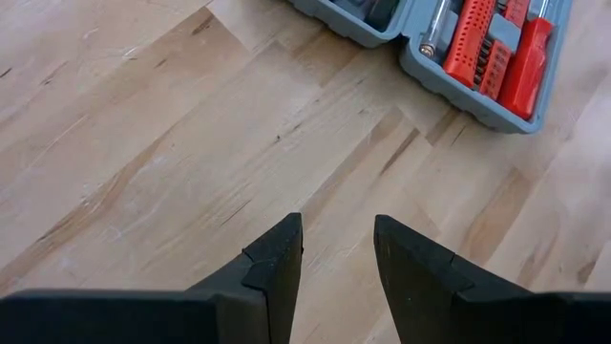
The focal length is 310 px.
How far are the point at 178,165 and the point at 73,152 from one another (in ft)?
0.167

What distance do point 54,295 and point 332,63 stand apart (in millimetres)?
201

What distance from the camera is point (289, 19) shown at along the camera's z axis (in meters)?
0.204

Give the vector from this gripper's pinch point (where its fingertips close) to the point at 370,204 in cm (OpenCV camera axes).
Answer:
(3.1, 0.0, 9.5)

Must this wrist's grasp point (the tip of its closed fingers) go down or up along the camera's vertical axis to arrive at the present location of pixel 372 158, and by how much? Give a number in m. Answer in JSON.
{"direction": "up", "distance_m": 0.030}

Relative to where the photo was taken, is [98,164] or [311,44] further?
[311,44]

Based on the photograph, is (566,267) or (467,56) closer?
(467,56)

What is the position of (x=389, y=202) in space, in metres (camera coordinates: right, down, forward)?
(0.055, 0.018, 0.209)

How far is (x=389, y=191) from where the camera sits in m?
0.210

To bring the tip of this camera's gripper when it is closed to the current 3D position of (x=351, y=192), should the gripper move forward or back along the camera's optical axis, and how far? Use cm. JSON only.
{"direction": "forward", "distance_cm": 9.2}

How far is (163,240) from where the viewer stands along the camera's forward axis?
166 millimetres

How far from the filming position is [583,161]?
0.272 metres

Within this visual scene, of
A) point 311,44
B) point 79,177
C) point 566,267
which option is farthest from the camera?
point 566,267

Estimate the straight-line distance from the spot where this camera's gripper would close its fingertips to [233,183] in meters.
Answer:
0.090

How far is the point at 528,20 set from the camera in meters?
0.239

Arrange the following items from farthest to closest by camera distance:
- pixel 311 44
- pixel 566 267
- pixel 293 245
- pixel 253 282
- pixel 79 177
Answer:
pixel 566 267 → pixel 311 44 → pixel 79 177 → pixel 293 245 → pixel 253 282

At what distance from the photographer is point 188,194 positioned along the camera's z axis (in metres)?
0.172

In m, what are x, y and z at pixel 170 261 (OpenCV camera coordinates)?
(-0.074, 0.046, 0.165)

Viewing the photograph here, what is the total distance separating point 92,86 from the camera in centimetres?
16.5

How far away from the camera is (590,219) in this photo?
0.266 m

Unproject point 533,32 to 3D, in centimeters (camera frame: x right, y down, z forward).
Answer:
(17.1, -10.9, 23.3)

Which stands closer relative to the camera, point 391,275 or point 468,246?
point 391,275

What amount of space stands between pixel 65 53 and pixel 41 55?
0.035 feet

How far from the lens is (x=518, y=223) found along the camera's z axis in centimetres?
24.1

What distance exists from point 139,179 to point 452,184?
207 mm

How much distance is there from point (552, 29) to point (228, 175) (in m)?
0.270

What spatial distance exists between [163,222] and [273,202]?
6.1 cm
